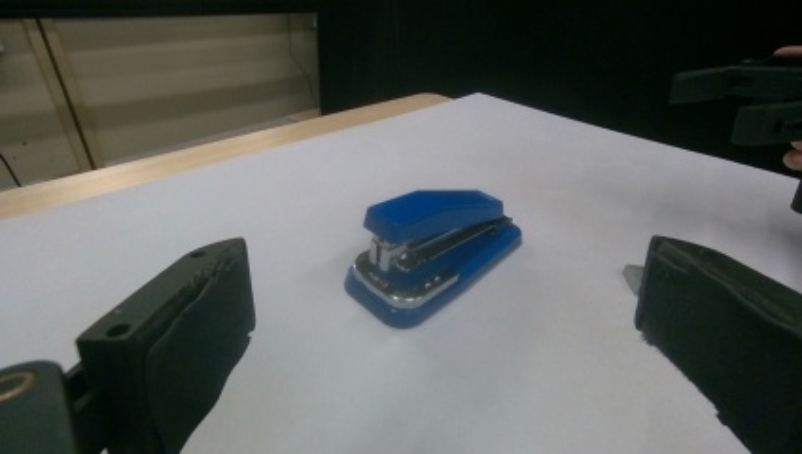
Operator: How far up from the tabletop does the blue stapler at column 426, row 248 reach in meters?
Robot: It stands 0.057 m high.
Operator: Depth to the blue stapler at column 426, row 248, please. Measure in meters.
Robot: That's 0.242 m.
